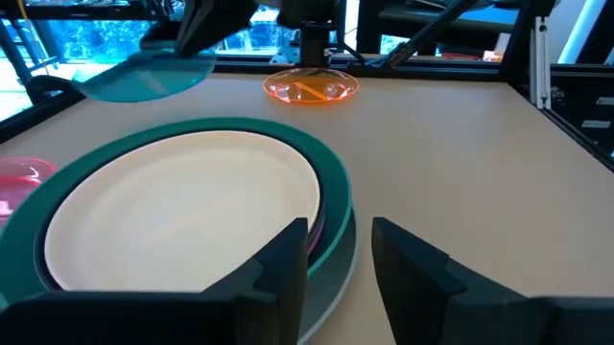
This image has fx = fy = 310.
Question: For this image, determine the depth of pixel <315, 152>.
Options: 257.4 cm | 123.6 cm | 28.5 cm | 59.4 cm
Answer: 28.5 cm

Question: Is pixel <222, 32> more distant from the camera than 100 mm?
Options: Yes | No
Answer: Yes

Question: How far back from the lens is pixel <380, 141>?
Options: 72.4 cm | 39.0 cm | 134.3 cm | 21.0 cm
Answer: 39.0 cm

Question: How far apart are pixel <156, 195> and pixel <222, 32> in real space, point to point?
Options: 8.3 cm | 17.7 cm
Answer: 17.7 cm

